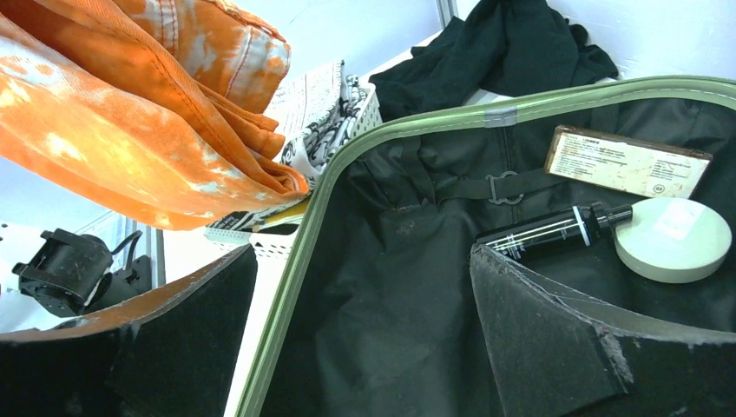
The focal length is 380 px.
Width-wise, the tag at <645, 168> comes in at 50 mm.
A straight line from the tag at <645, 168> to the glossy black spray bottle at <568, 229> would be 96 mm long.
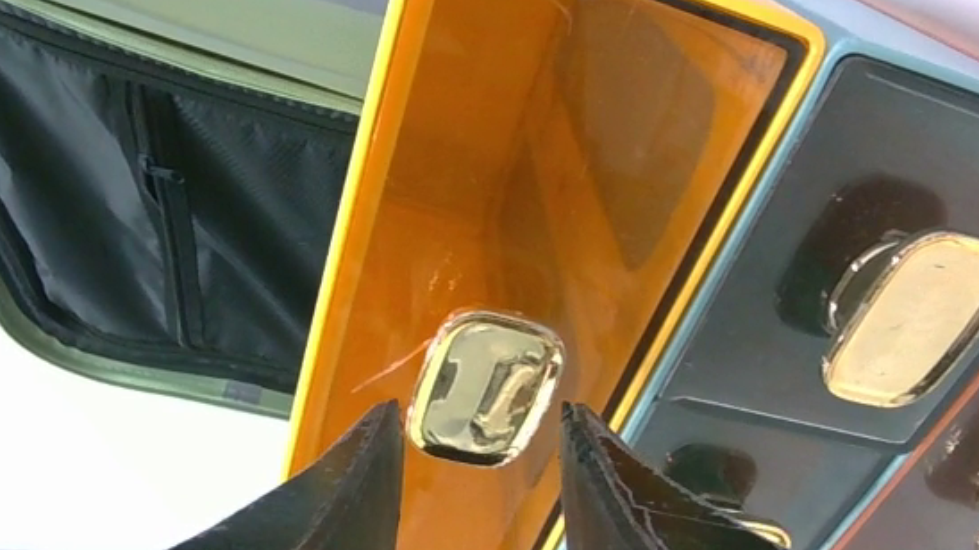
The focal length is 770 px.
Width-wise, the gold knob at <919, 291> comes in at 38 mm.
